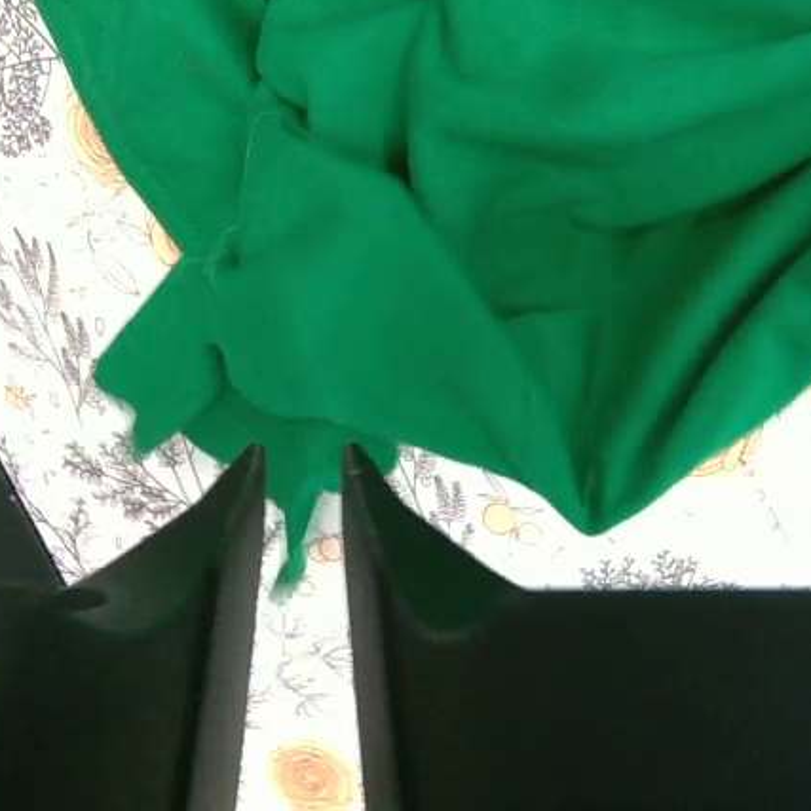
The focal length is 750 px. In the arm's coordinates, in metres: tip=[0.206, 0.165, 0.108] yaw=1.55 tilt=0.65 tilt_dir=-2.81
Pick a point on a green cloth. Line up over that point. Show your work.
Green cloth: at (528, 185)
Where the gripper would land: (347, 393)
Gap right in the picture ≈ 0.041 m
Gap up in the picture ≈ 0.053 m
Picture right, in the arm's axes = (cos(yaw), sin(yaw)) = (cos(1.55), sin(1.55)) = (0.021, 1.000)
Picture up, in the arm's axes = (-sin(yaw), cos(yaw)) = (-1.000, 0.021)
Move = gap right × picture right + gap up × picture up = 0.041 × (0.021, 1.000) + 0.053 × (-1.000, 0.021) = (-0.052, 0.042) m
Goal = tip + move = (0.206, 0.165) + (-0.052, 0.042) = (0.154, 0.207) m
Length of the move = √((-0.052)² + 0.042²) = 0.067 m
Lined up to begin with (within 0.02 m)? 0.067 ≥ 0.02, so no
